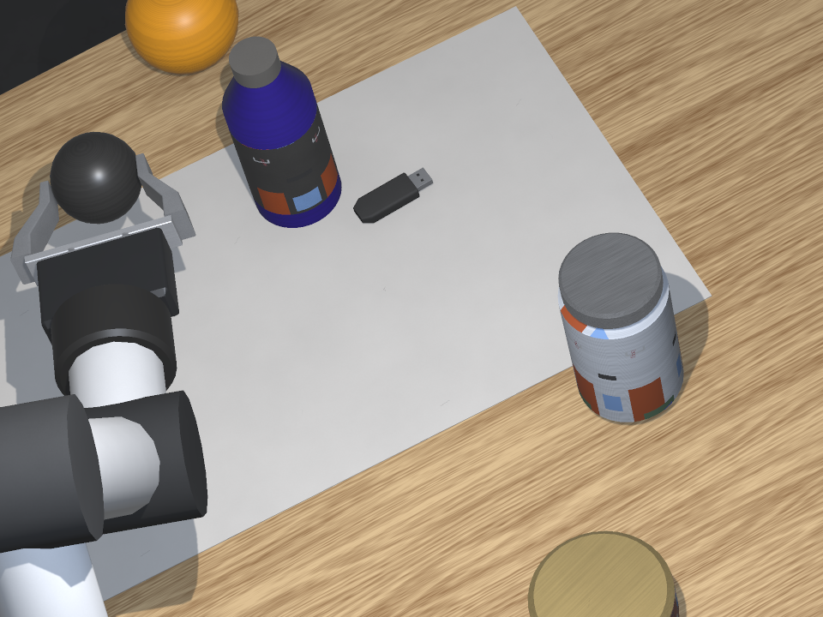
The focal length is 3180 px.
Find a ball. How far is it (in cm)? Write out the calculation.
Position in the image: (95, 177)
Edge pixels: (86, 133), (102, 222)
Span in the image = sqrt((102 - 86)^2 + (222 - 133)^2) = 90 px
Real span: about 5.5 cm
Depth = focal length * real span / span in the image = 3180 * 5.5 / 90 = 194.3 cm
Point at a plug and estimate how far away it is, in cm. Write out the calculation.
Position in the image: (391, 196)
Edge pixels: (357, 215), (428, 175)
Span in the image = sqrt((428 - 357)^2 + (215 - 175)^2) = 81 px
Real span: about 5.3 cm
Depth = focal length * real span / span in the image = 3180 * 5.3 / 81 = 208.1 cm
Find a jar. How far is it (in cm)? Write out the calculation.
Position in the image: (620, 327)
Edge pixels: (567, 339), (673, 315)
Span in the image = sqrt((673 - 567)^2 + (339 - 315)^2) = 109 px
Real span: about 6.4 cm
Depth = focal length * real span / span in the image = 3180 * 6.4 / 109 = 186.7 cm
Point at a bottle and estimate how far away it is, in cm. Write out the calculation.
Position in the image: (279, 136)
Edge pixels: (235, 146), (321, 117)
Span in the image = sqrt((321 - 235)^2 + (146 - 117)^2) = 91 px
Real span: about 5.7 cm
Depth = focal length * real span / span in the image = 3180 * 5.7 / 91 = 199.2 cm
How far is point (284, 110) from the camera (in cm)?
195.4
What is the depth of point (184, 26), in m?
2.07
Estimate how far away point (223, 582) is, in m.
1.91
